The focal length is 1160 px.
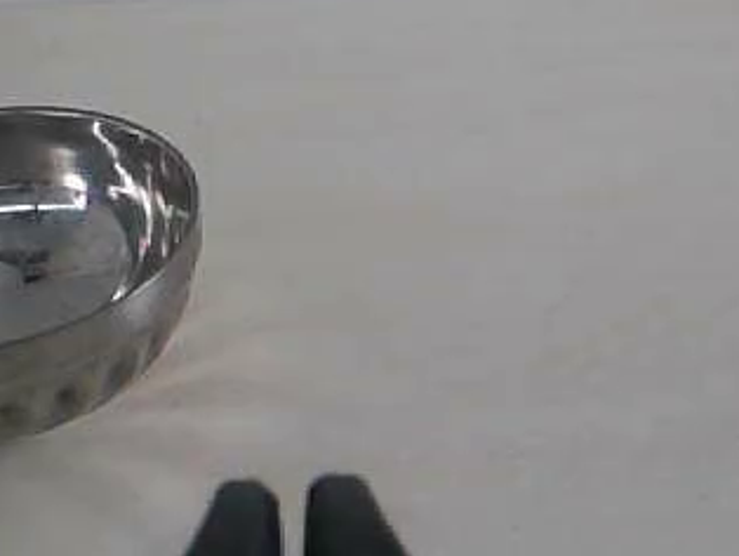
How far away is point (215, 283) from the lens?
434 mm

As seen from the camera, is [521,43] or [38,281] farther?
[521,43]

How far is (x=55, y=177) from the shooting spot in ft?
1.331

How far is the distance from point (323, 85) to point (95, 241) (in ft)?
0.652

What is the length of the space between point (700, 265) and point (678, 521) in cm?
13.4

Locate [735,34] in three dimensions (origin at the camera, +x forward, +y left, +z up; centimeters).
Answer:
(62.1, -19.1, 12.8)

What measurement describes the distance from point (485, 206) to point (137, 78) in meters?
0.203

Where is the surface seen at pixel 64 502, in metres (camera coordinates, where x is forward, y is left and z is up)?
(0.343, 0.091, -0.067)

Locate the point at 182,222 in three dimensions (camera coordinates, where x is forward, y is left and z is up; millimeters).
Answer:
(366, 60, 18)

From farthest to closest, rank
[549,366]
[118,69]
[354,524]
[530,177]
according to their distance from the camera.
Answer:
[118,69] → [530,177] → [549,366] → [354,524]

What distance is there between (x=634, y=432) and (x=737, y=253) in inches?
4.56

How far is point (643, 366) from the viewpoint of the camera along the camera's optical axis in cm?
40.1

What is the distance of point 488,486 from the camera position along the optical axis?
0.354m

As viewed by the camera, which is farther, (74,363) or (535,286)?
(535,286)

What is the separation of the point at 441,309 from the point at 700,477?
0.110 metres

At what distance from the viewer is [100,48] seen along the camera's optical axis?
23.78 inches

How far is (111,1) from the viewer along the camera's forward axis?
657 millimetres

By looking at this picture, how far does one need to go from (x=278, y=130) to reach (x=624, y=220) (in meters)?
0.162

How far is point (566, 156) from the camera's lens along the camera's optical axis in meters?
0.516

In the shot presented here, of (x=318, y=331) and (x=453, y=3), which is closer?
(x=318, y=331)

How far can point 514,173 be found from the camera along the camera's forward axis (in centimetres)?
50.4

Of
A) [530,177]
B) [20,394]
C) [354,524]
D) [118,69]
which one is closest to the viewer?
[354,524]

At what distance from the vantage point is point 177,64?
58.9cm
